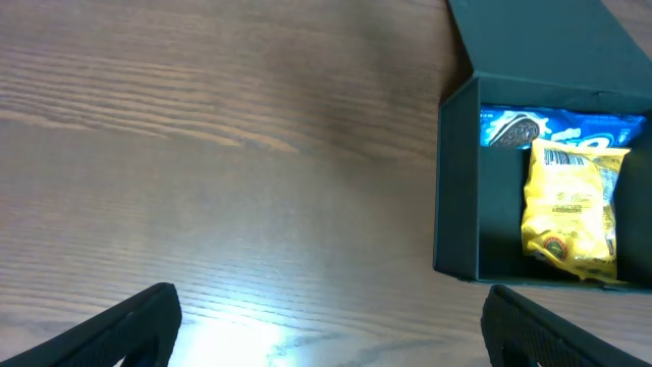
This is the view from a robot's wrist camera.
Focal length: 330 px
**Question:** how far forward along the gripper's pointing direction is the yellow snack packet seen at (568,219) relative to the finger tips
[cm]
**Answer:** ~21.0 cm

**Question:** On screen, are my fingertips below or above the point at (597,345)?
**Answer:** above

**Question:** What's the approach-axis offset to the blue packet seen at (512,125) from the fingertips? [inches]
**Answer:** ~9.7 in

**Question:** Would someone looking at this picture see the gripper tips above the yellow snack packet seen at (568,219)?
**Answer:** no

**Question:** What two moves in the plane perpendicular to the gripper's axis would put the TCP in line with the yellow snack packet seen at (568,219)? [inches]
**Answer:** 9.5 in to the right, then 4.1 in down

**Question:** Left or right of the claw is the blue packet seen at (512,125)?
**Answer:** right

